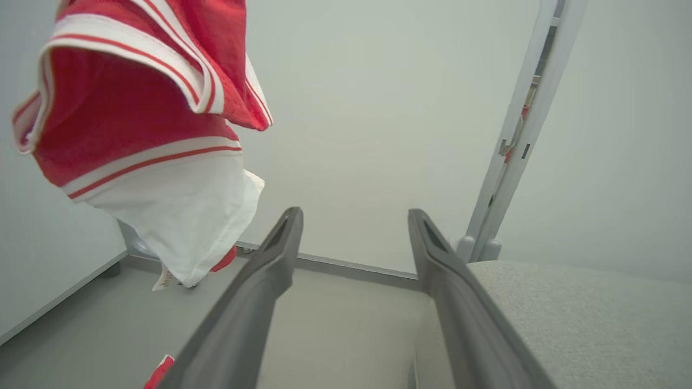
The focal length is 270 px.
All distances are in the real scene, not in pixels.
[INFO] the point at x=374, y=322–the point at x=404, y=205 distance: 306 mm
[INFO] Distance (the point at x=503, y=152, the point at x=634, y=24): 325 mm
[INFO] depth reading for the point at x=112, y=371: 498 mm
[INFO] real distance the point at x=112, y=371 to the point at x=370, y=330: 543 mm
